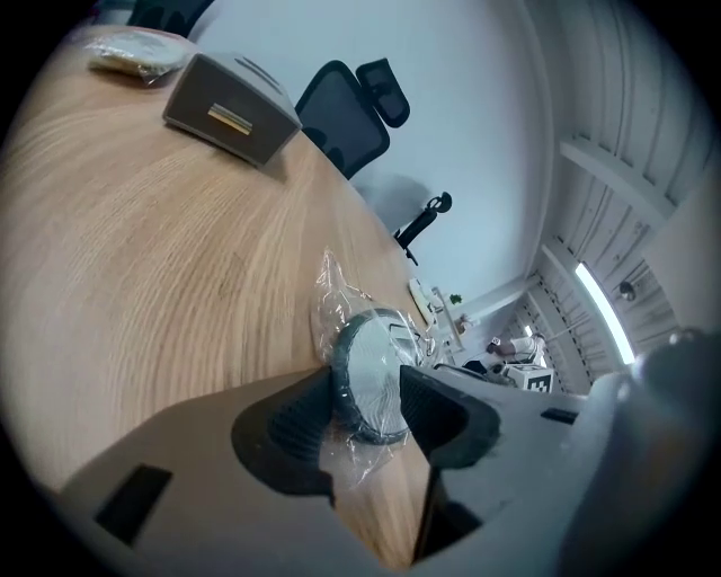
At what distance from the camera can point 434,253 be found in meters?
2.032

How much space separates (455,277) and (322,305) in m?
2.881

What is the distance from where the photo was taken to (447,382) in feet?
0.220

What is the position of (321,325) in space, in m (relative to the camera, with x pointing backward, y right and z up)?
(-0.139, -0.035, -0.032)

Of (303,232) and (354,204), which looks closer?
(303,232)

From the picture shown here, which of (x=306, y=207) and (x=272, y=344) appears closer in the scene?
(x=272, y=344)

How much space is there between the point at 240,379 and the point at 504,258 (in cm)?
336.6

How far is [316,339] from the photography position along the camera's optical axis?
125 millimetres

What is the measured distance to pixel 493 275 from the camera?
8.973 ft

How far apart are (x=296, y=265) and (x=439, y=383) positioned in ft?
0.444

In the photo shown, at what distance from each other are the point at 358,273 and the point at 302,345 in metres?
0.156

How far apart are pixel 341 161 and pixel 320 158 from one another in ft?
1.455

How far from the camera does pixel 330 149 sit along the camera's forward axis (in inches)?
25.51

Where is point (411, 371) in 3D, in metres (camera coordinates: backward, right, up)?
(-0.087, 0.027, -0.047)

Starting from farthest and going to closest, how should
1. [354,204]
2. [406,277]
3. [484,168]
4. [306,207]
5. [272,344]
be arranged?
[484,168], [406,277], [354,204], [306,207], [272,344]

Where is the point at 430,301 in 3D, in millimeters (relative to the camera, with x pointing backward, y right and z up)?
(-483, 201, -43)

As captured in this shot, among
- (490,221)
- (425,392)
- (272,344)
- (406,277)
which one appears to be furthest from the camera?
(490,221)

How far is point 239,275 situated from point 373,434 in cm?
12.9

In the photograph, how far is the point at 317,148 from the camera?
417mm

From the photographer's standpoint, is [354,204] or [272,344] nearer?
[272,344]

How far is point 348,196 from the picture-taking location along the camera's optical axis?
420 mm

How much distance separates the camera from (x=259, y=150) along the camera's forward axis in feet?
0.413

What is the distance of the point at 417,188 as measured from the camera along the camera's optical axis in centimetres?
133.5
